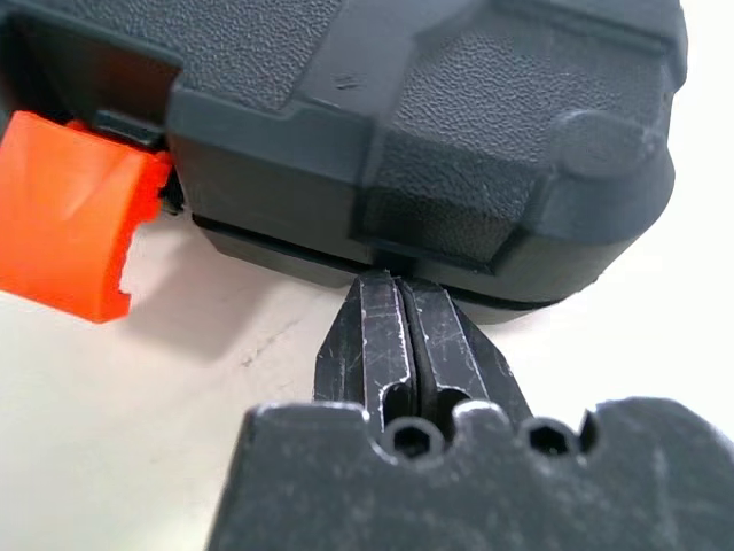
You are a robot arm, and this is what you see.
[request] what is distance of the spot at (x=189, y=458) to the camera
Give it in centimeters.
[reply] It's about 11.1 cm away.
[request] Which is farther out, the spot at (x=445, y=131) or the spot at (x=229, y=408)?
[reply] The spot at (x=229, y=408), it's more distant.
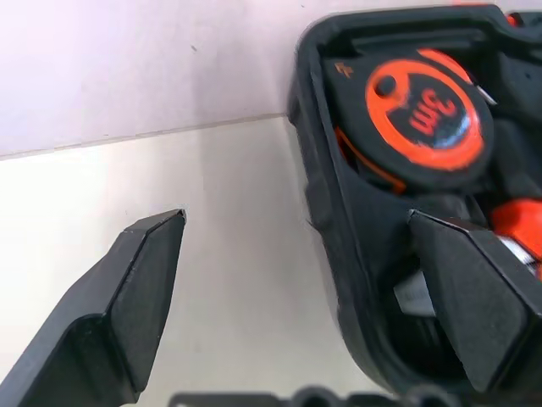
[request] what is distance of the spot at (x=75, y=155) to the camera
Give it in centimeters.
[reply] It's about 12.1 cm away.
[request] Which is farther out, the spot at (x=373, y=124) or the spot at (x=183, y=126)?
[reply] The spot at (x=183, y=126), it's more distant.
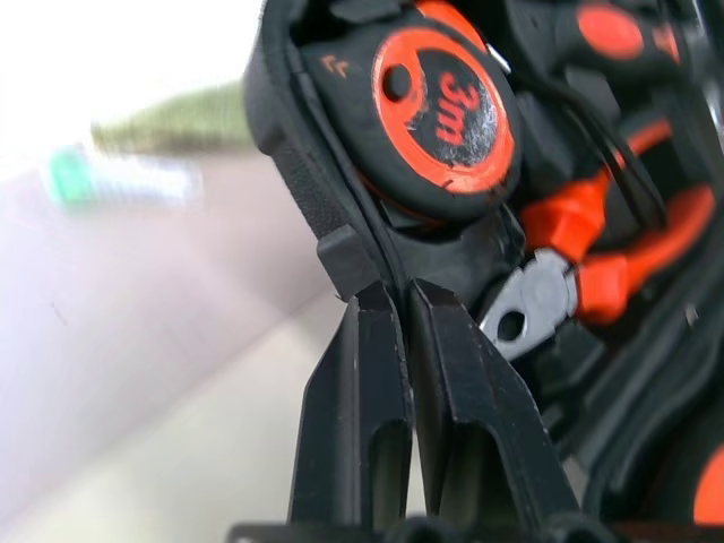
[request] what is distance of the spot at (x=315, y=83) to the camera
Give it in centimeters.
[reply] It's about 9.3 cm away.
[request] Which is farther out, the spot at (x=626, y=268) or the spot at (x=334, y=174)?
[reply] The spot at (x=626, y=268), it's more distant.
